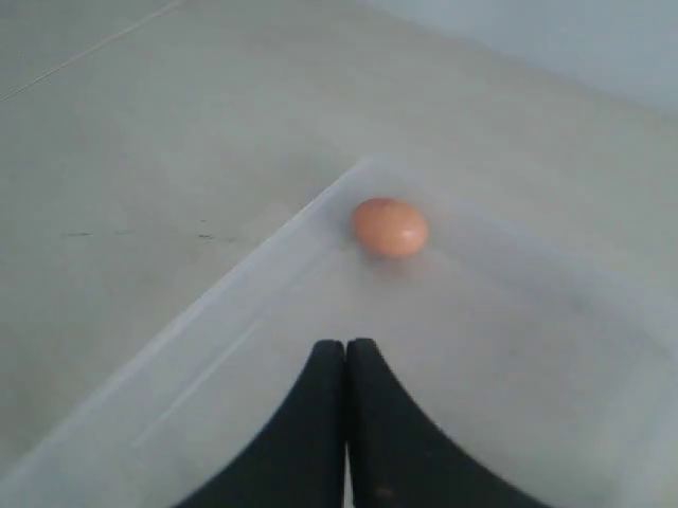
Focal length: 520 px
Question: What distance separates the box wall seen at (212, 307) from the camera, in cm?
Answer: 39.8 centimetres.

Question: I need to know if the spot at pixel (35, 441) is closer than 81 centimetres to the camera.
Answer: Yes.

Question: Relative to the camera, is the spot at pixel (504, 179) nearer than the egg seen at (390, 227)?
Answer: No.

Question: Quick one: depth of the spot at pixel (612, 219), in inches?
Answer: 15.2 inches.

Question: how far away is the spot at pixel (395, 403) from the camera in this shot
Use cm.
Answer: 8.7 centimetres.

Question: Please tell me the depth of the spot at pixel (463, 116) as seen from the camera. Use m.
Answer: 0.479 metres.

